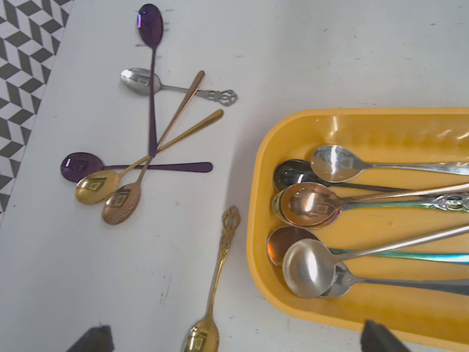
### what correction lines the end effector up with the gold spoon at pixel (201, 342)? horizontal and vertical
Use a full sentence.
The in-plane displacement between the gripper axis and the gold spoon at pixel (201, 342) amounts to 13 millimetres left and 205 millimetres down.

